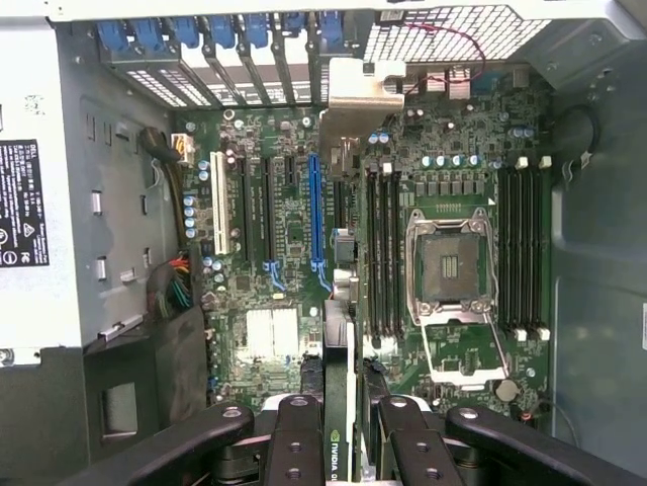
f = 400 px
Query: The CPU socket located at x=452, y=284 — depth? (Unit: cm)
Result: 35.1 cm
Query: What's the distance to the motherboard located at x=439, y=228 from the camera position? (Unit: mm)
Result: 348 mm
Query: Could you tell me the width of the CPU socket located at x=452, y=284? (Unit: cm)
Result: 7.7 cm
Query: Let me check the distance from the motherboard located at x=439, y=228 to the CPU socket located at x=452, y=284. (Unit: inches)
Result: 2.0 in
